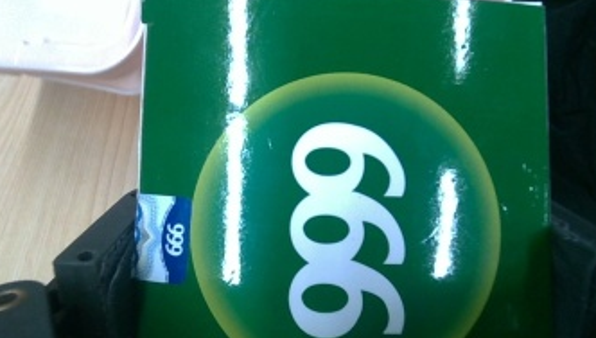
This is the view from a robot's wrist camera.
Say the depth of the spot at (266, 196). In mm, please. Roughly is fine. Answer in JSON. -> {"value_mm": 71}
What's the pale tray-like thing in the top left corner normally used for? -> holding or carrying items
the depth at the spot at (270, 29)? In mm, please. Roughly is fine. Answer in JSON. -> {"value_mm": 73}
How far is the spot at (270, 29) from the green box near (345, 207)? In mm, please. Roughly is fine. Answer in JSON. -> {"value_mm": 36}
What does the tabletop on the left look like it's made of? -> It looks like light wood or a wood-grain laminate.
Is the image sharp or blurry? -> Blurry
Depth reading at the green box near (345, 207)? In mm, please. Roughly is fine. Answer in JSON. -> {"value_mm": 71}
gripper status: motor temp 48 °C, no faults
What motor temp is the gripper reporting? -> 48 °C
